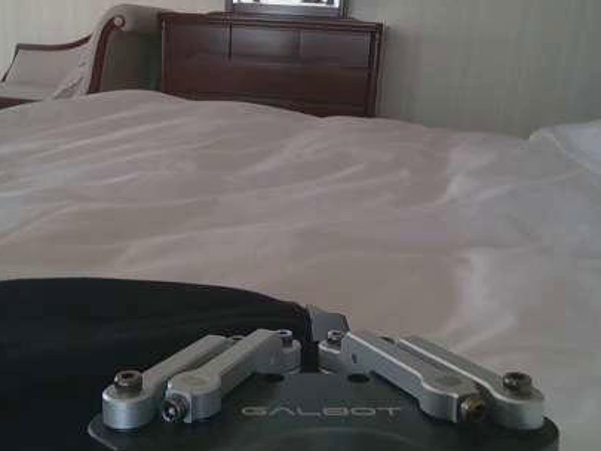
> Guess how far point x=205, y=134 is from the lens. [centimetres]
99.1 centimetres
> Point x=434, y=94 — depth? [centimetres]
326.0 centimetres
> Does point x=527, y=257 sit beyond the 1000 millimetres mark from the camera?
no
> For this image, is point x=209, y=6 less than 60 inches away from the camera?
no
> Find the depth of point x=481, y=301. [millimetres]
462 millimetres
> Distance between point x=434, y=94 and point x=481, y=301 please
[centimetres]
297.2 centimetres
